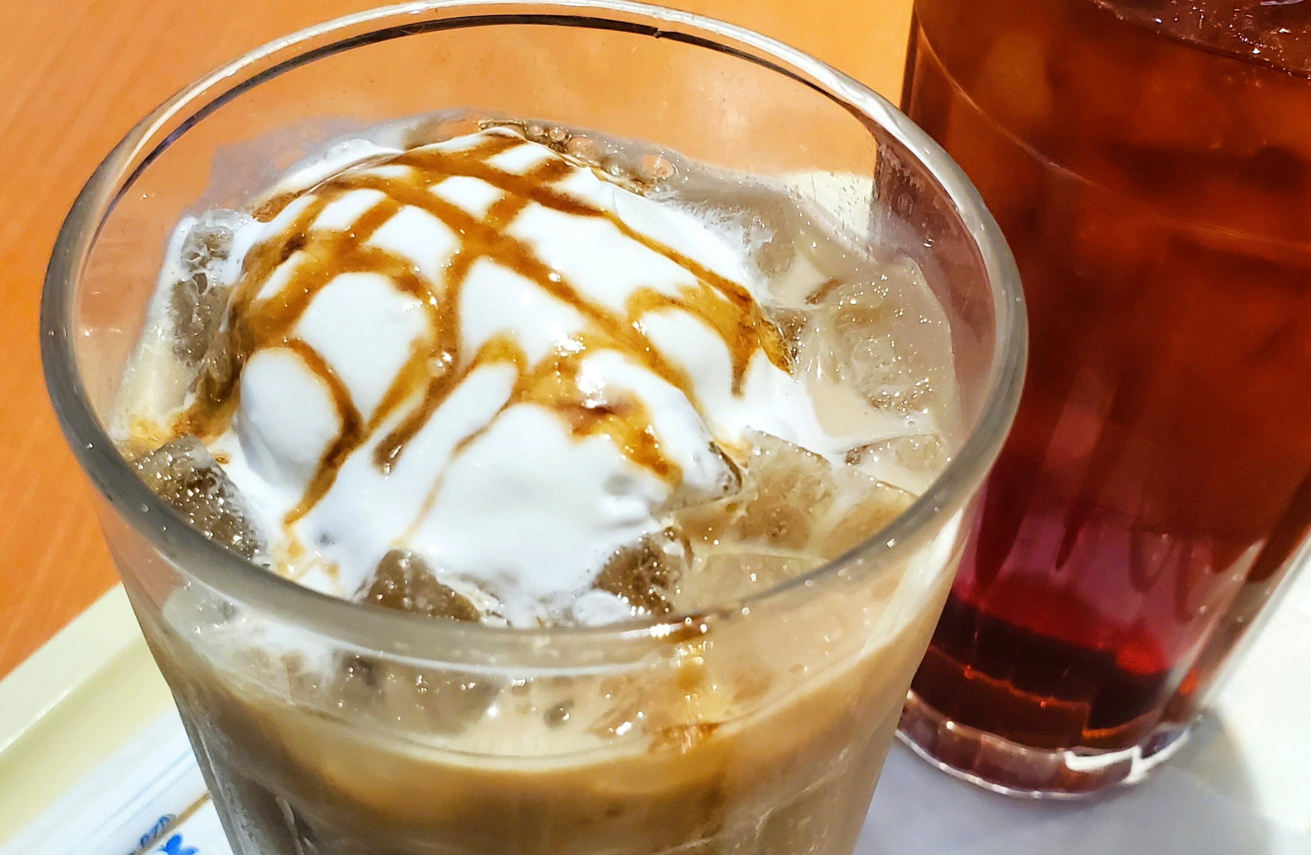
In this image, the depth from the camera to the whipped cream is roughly 16cm.
